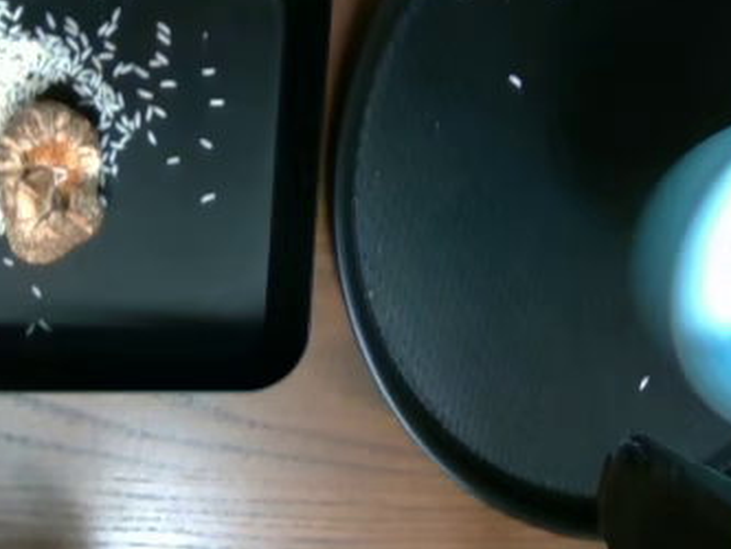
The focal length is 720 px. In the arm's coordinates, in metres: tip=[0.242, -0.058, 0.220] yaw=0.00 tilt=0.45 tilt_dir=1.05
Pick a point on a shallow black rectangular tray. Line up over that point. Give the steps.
Shallow black rectangular tray: pixel (178, 299)
Spot straight below the gripper: (147, 266)
Gap right in the image ≈ 0.014 m
Gap up in the image ≈ -0.015 m
Image right, in the arm's axes = (cos(yaw), sin(yaw)) = (cos(0.00), sin(0.00)) = (1.000, 0.000)
Image up, in the arm's axes = (-sin(yaw), cos(yaw)) = (0.000, 1.000)
Move = gap right · image right + gap up · image up = 0.014 · (1.000, 0.000) + (-0.015) · (0.000, 1.000) = (0.014, -0.015) m
Goal = tip + move = (0.242, -0.058) + (0.014, -0.015) = (0.256, -0.073) m
Length of the move = √(0.014² + (-0.015)²) = 0.021 m
Already lined up (within 0.02 m)? 0.021 ≥ 0.02, so no
